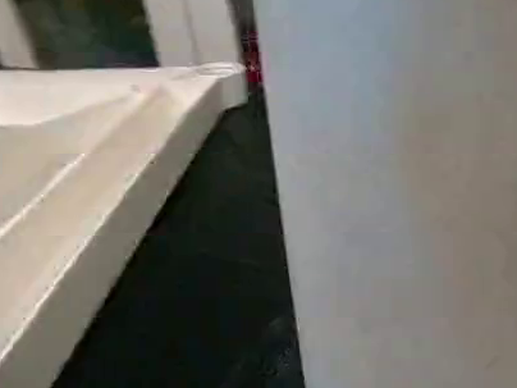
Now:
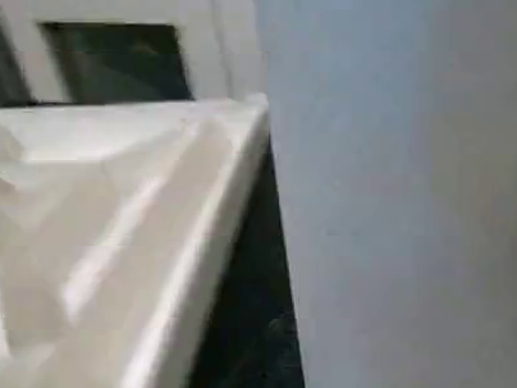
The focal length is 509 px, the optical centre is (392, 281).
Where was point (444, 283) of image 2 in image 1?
out of view
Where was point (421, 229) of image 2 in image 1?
out of view
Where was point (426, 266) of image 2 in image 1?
out of view
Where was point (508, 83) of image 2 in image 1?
out of view
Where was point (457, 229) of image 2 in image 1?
out of view
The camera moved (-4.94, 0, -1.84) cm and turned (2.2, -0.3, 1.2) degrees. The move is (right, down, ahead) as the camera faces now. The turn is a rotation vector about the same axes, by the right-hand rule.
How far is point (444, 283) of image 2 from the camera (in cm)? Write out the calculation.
In image 1: out of view, so can't triangulate
Depth ≈ 5.0 cm
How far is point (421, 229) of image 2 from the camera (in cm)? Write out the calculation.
In image 1: out of view, so can't triangulate
Depth ≈ 4.8 cm
